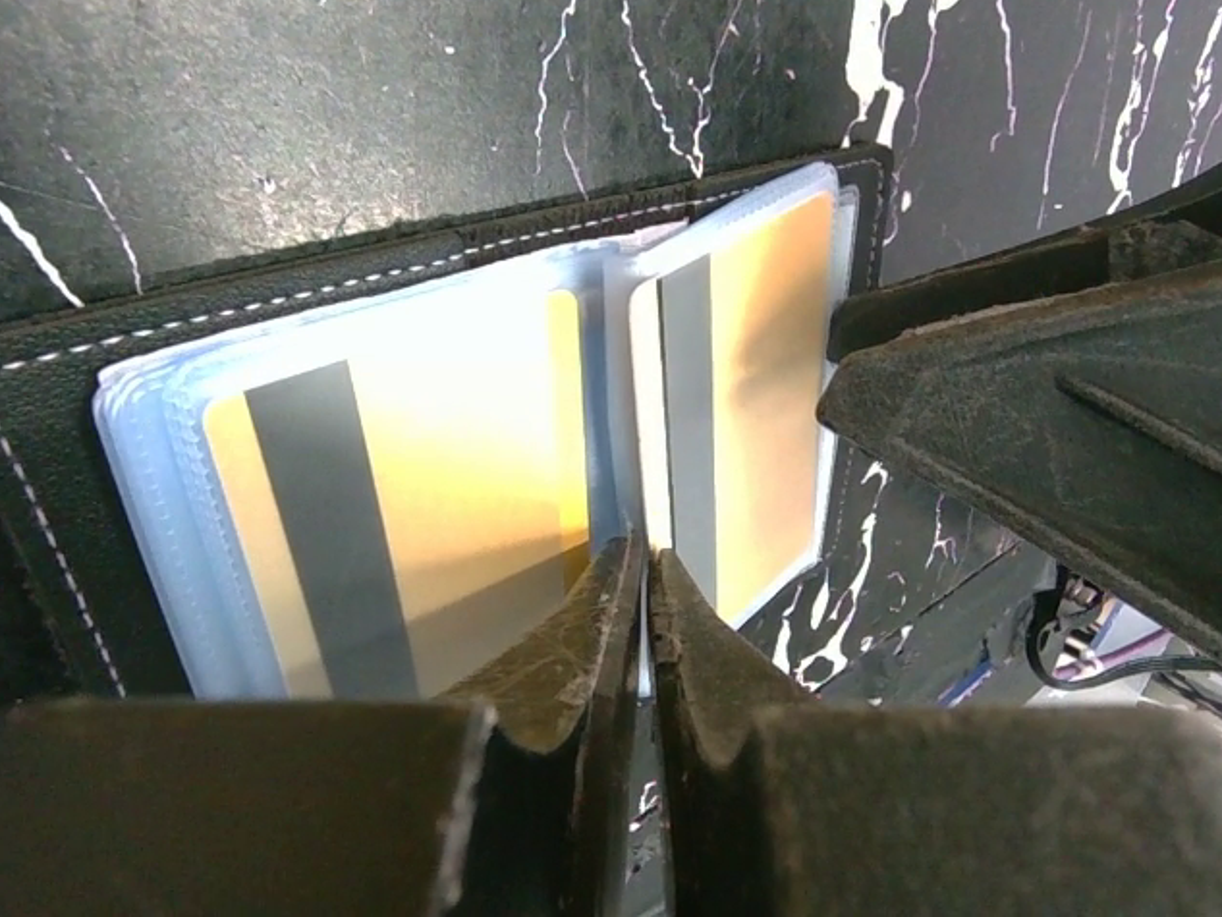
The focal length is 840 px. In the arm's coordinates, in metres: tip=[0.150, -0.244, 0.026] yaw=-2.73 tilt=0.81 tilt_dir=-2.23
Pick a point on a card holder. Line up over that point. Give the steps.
Card holder: pixel (22, 367)
Going straight down, the gripper lands at: (592, 529)
Gap right in the picture ≈ -0.074 m
Gap up in the picture ≈ 0.054 m
Picture right, in the arm's axes = (cos(yaw), sin(yaw)) = (cos(-2.73), sin(-2.73)) = (-0.916, -0.400)
Picture up, in the arm's axes = (-sin(yaw), cos(yaw)) = (0.400, -0.916)
Move = gap right × picture right + gap up × picture up = -0.074 × (-0.916, -0.400) + 0.054 × (0.400, -0.916) = (0.089, -0.020) m
Goal = tip + move = (0.150, -0.244) + (0.089, -0.020) = (0.239, -0.264) m
Distance to move = √(0.089² + (-0.020)²) = 0.091 m
Lined up before the move (within 0.02 m)? 0.091 ≥ 0.02, so no
